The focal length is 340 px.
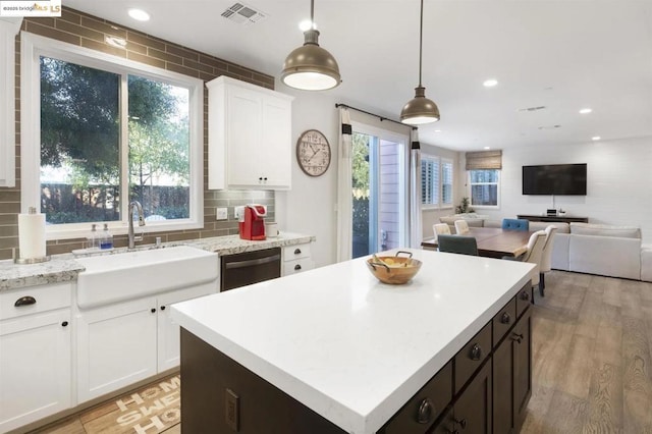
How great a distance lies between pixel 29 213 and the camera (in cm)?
211

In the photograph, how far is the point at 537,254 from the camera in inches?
153

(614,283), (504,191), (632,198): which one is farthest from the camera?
(504,191)

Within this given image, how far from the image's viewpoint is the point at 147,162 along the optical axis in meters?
2.88

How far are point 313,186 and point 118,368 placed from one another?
274 cm

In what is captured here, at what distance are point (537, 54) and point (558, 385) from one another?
2841 millimetres

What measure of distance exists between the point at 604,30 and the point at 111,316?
4.16 metres

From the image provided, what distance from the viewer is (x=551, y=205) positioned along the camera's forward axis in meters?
8.87

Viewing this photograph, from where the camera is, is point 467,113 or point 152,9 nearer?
point 152,9

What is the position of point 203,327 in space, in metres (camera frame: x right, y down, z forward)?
(-0.40, 0.36, 1.10)

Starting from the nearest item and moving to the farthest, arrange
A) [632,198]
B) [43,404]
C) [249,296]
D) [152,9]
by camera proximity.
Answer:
[249,296]
[43,404]
[152,9]
[632,198]

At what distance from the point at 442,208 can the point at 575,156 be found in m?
3.44

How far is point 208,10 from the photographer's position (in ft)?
7.99

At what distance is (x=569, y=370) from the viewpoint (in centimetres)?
264

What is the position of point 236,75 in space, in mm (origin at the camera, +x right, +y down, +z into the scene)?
(-888, -1406, 3373)

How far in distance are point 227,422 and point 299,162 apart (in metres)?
3.26

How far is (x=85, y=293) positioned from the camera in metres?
1.95

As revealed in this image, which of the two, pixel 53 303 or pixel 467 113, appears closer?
pixel 53 303

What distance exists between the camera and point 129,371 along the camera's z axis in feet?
7.15

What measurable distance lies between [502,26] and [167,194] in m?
3.10

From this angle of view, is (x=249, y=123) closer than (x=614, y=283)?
Yes

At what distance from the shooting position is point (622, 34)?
276 centimetres

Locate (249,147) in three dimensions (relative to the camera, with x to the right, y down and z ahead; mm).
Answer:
(-711, -645, 3129)
